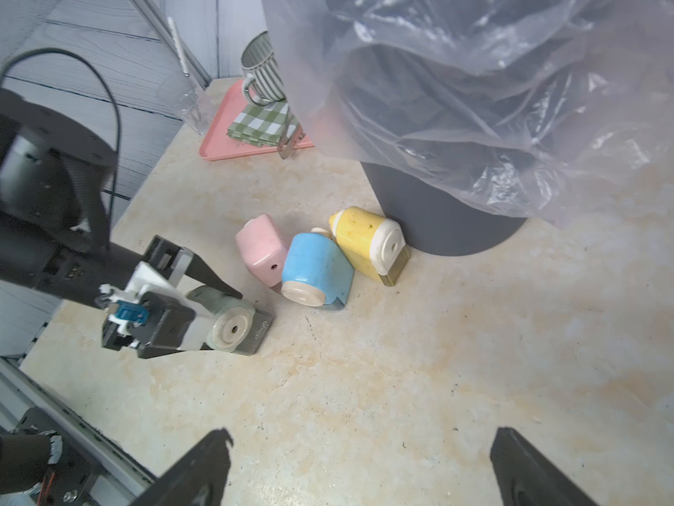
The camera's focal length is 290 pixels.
Measured against the claw, the pink pencil sharpener lies left.
The pink pencil sharpener lies ahead of the gripper tips, along the gripper axis, by 24.6 centimetres.
